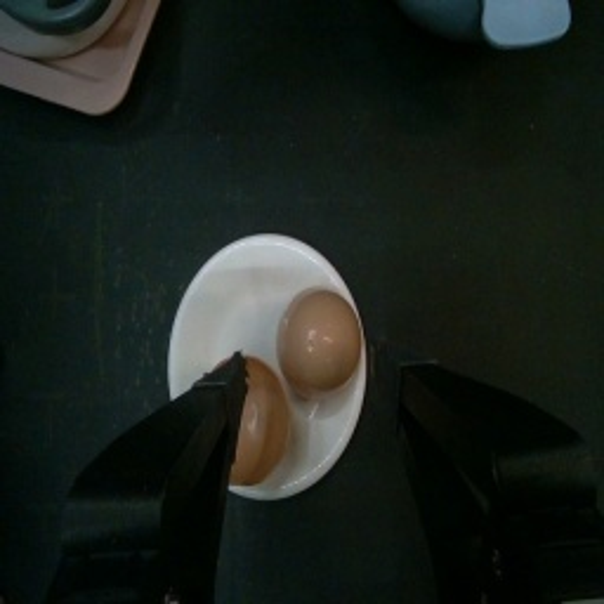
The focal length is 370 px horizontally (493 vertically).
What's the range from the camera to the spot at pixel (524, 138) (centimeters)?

24.2

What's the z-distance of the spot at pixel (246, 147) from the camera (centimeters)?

24.1

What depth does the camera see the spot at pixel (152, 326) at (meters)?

0.231

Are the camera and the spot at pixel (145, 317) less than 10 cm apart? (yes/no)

No

